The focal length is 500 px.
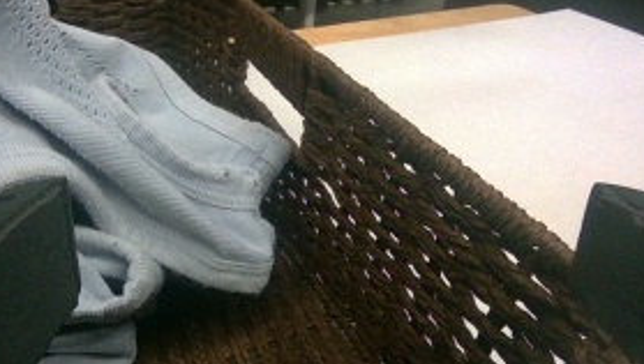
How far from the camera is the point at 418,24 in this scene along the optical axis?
0.67 meters

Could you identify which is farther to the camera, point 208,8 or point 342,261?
point 208,8

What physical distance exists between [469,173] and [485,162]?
0.797 feet

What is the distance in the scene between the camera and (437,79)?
0.49 meters

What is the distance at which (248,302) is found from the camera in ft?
0.79

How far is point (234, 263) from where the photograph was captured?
177 mm

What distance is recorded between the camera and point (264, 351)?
219mm

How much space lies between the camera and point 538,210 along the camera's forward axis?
336mm

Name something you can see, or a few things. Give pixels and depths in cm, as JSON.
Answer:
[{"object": "pale blue knitted garment", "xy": [54, 146], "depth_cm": 14.8}, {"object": "basket", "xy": [432, 249], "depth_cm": 16.6}]

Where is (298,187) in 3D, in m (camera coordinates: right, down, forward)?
(-0.012, 0.003, 0.245)

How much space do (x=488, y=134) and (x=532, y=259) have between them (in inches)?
11.62

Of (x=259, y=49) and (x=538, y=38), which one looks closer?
(x=259, y=49)

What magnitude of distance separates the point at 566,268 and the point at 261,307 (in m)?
0.15

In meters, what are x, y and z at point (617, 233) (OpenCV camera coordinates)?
(0.045, 0.008, 0.081)

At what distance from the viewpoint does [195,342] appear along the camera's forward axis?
8.65 inches

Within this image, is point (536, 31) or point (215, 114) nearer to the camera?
point (215, 114)

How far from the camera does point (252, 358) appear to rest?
217 millimetres

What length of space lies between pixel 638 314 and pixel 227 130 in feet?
0.59
